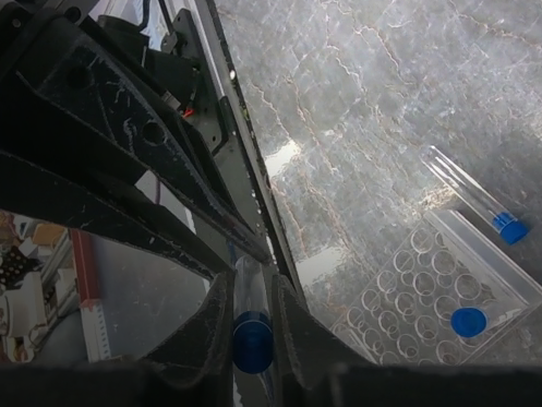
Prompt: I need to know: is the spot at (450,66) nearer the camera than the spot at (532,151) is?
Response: no

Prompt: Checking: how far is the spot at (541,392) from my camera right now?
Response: roughly 0.032m

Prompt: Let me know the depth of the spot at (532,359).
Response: roughly 0.244m

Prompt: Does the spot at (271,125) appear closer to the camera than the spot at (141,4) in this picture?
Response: yes

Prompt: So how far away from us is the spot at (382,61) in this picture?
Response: roughly 0.328m

